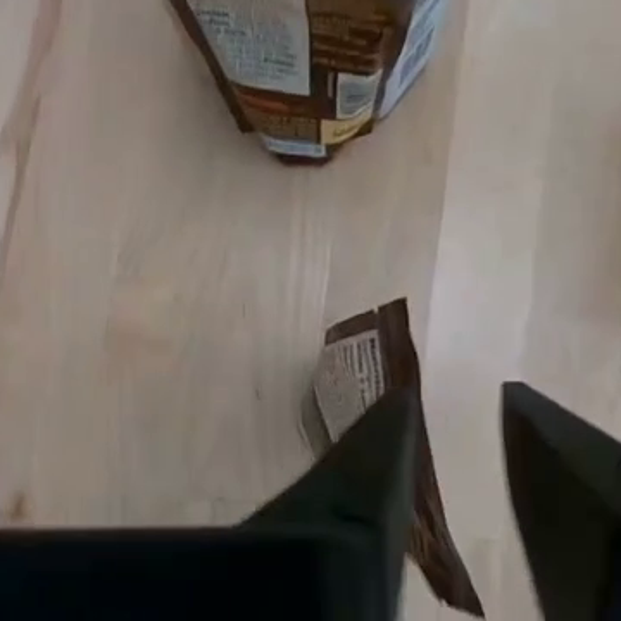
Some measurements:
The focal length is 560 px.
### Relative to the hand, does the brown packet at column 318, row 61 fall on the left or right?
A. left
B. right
A. left

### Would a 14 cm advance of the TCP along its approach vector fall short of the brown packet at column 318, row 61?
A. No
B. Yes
A. No

